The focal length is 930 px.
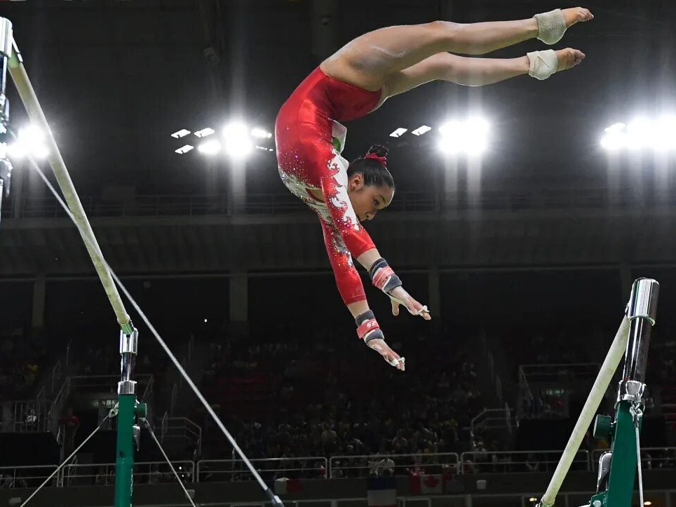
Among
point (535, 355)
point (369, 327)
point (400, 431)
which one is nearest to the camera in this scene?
point (369, 327)

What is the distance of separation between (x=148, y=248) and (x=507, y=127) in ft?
23.4

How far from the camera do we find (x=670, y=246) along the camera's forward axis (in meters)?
18.3

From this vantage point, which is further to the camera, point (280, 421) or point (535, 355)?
point (535, 355)

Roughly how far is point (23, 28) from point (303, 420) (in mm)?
7347

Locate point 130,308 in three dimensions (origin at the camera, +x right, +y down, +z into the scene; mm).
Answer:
(-4010, 1069, 18104)

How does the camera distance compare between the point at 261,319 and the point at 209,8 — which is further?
the point at 261,319

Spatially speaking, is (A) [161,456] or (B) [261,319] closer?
(A) [161,456]

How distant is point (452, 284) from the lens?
19.0 meters

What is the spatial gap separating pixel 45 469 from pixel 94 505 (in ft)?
3.10

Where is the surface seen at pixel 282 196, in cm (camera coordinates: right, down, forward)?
(-103, -106, 1753)

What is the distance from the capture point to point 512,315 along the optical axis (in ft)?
62.2

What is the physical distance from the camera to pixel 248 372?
16.4 m

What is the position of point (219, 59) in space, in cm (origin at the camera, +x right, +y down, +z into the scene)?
(-180, -295, 1425)

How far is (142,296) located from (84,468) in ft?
21.3

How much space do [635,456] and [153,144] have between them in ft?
49.1

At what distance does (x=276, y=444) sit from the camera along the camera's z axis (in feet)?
43.3

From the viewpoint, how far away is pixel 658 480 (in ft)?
39.6

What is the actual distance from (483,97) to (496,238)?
338 centimetres

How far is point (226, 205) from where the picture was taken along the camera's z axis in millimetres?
17078

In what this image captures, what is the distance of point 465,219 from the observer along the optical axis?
55.0 ft

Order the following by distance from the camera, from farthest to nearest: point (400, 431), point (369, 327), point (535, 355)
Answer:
point (535, 355)
point (400, 431)
point (369, 327)

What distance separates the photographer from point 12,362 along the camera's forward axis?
54.1 ft
